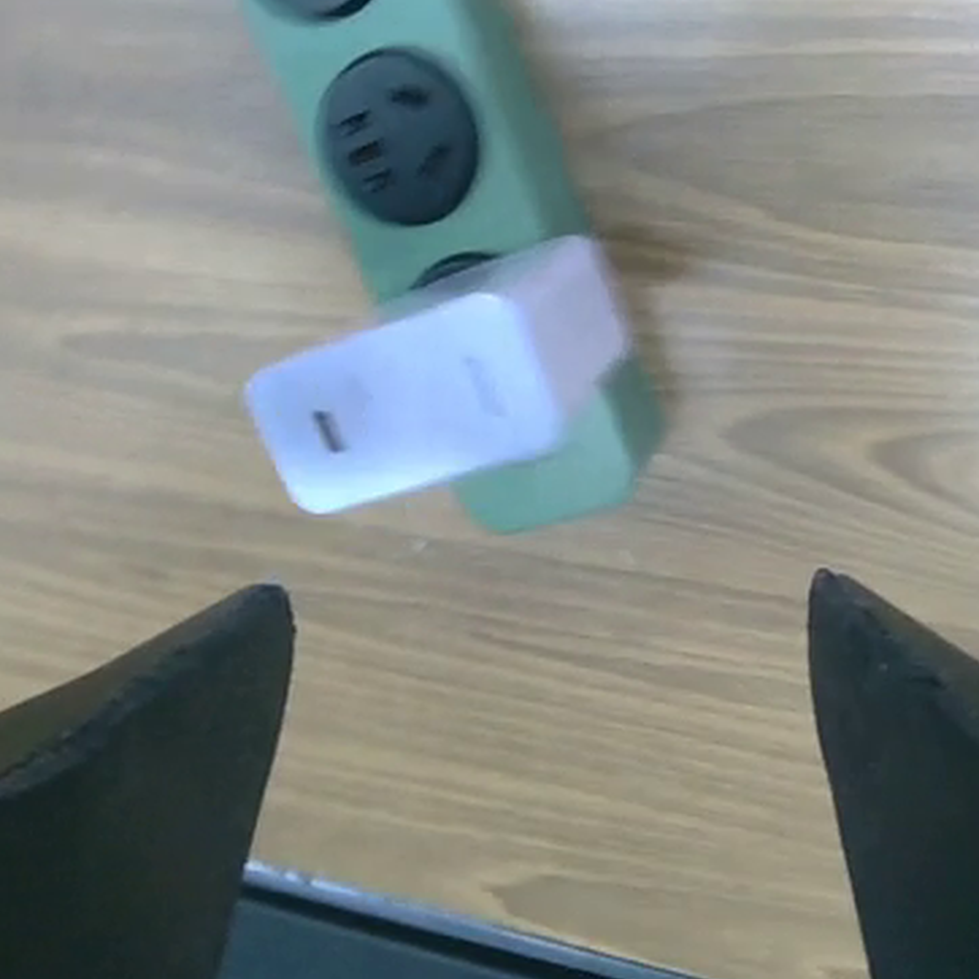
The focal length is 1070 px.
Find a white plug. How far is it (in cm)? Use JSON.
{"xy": [480, 366], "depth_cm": 17.6}
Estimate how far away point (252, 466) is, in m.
0.302
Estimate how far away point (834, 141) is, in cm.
23.2
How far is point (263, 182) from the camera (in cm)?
26.7
